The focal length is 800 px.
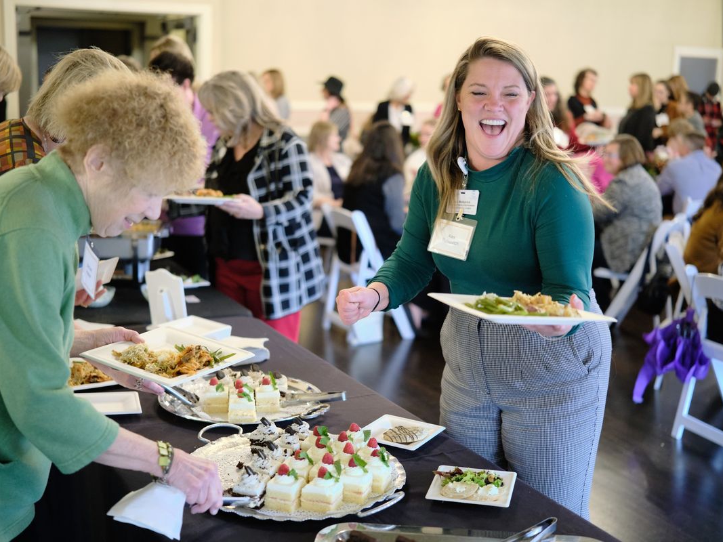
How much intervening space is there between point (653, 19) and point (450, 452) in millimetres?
12151

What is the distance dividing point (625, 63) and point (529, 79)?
1135 centimetres

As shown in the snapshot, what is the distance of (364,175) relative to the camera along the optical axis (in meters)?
5.13

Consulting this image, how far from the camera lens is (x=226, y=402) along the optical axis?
74.4 inches

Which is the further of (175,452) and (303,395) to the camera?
(303,395)

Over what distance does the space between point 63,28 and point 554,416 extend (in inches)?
414

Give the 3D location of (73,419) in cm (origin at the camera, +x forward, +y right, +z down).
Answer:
(111, -40, 21)

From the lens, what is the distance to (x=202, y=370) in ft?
5.89

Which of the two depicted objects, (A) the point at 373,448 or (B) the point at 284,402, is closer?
(A) the point at 373,448

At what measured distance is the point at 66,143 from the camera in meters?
1.17

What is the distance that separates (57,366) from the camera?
1095 millimetres

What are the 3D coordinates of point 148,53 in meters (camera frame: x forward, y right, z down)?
(10.08, -2.70, -2.76)

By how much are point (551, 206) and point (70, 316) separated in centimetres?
97

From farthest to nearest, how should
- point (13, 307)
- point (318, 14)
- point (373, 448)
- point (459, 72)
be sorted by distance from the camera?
point (318, 14)
point (459, 72)
point (373, 448)
point (13, 307)

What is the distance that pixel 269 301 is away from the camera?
126 inches

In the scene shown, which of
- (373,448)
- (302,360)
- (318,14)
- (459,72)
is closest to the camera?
(373,448)

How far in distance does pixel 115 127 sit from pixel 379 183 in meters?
4.03

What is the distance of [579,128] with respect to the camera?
24.6ft

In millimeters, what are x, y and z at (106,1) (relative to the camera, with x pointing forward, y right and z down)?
(8025, -2576, -2717)

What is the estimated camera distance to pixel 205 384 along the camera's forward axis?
6.52ft

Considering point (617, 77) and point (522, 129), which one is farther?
point (617, 77)

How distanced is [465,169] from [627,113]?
7.29 meters

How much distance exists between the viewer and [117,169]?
1.14 meters
